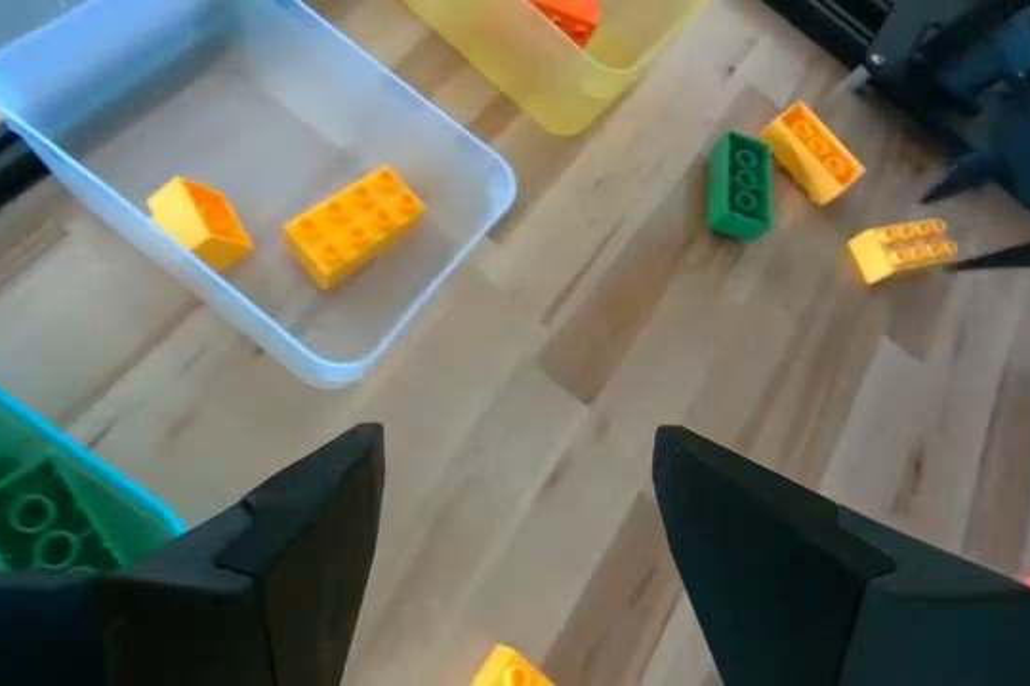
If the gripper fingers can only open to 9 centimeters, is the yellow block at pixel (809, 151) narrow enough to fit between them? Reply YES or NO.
YES
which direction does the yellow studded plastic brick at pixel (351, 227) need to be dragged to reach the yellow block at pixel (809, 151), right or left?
Right
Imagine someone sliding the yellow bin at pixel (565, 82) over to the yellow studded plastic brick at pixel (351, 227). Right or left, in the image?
Left
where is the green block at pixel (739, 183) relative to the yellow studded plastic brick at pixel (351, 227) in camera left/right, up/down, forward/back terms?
Right 22.2 centimeters, then up 4.4 centimeters, then forward 8.5 centimeters
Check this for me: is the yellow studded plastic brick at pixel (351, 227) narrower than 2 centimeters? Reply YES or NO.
NO
